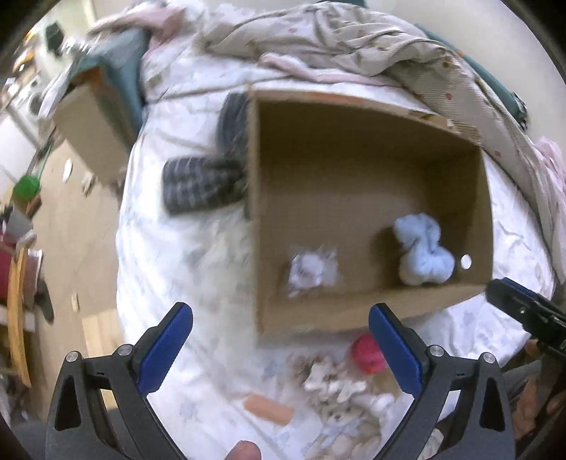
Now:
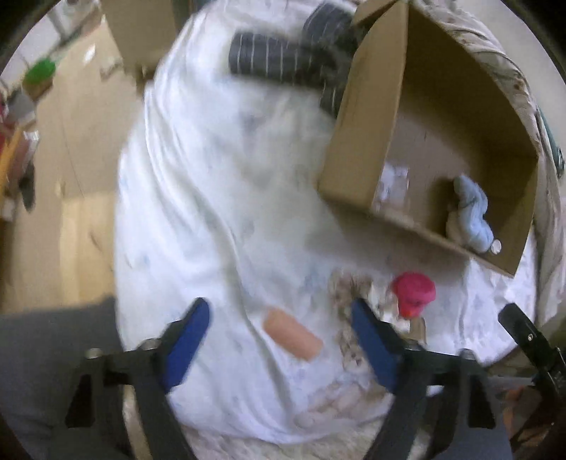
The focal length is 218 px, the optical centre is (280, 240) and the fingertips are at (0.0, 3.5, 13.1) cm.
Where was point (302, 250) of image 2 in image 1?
[257, 349]
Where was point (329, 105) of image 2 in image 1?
[248, 215]
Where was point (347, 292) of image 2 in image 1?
[302, 371]
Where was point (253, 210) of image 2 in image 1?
[214, 329]
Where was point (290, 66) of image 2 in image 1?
[210, 191]
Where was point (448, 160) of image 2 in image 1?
[381, 209]
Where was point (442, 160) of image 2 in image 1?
[374, 214]
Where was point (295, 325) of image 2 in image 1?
[268, 401]
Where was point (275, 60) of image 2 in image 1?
[197, 190]
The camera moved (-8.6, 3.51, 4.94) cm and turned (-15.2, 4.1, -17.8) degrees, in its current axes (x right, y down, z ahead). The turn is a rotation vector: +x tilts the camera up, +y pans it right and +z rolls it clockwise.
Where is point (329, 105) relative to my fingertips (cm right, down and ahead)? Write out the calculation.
In image 1: (248, 215)
Lens distortion: too large to triangulate
Estimated depth ≈ 19.9 cm
Right of the camera ≈ 5.3 cm
Down from the camera ≈ -14.7 cm
From the fingertips = (right, down, depth) - fingertips = (5.3, -14.7, 19.9) - (0.0, 3.5, 13.1) = (5.3, -18.2, 6.8) cm
Between the fingers? no
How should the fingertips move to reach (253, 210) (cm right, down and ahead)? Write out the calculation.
In image 1: (214, 329)
Lens distortion: too large to triangulate
Estimated depth ≈ 18.0 cm
Right of the camera = (x - centre x) · depth / focal length = (253 - 280) · 18.0 / 218 = -2.2 cm
Down from the camera = (y - centre y) · depth / focal length = (210 - 240) · 18.0 / 218 = -2.5 cm
From the fingertips = (right, down, depth) - fingertips = (-2.2, -2.5, 18.0) - (0.0, 3.5, 13.1) = (-2.2, -6.0, 4.9) cm
Between the fingers? no
